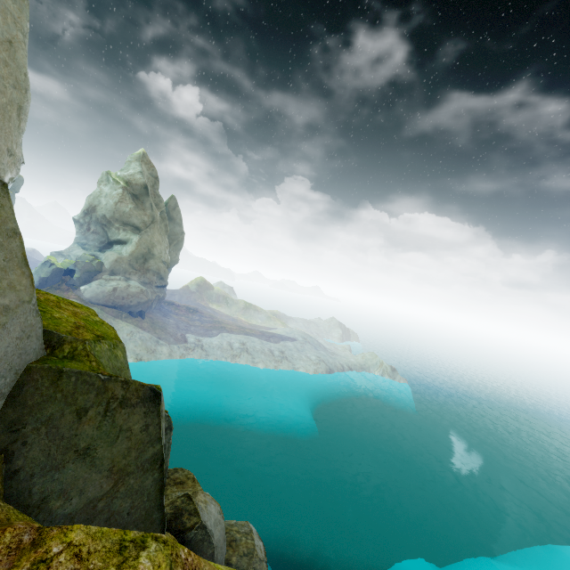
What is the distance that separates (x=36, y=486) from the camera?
6.32m

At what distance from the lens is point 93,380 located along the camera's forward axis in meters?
7.68

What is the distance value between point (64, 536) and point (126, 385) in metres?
3.80

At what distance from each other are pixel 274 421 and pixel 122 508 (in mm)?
32033

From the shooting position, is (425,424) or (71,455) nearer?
(71,455)

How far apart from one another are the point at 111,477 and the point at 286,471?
33.1m

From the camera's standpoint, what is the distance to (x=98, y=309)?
134ft

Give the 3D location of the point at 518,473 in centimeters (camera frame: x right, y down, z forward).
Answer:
(4309, 3472, 5253)

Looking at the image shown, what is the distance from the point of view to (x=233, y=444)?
34969 mm

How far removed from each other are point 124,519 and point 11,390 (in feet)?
14.0

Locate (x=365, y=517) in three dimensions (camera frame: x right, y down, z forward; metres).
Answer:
(9.37, 26.97, 33.12)

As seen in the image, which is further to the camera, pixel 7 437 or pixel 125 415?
pixel 125 415

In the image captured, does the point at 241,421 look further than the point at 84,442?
Yes

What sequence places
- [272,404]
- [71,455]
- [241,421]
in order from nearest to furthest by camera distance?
[71,455] → [241,421] → [272,404]

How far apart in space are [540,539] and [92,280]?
231 ft

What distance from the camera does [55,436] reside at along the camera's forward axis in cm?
678

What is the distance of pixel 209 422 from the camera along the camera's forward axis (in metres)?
35.3

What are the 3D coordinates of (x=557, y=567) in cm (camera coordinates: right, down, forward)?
(2019, 2091, 2108)

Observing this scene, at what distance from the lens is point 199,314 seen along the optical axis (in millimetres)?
60531

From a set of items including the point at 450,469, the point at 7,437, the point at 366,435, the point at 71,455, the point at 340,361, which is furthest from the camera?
the point at 340,361

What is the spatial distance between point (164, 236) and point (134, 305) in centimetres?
1925

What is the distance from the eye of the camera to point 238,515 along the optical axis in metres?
30.2

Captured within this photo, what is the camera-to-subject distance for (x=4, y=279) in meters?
6.48
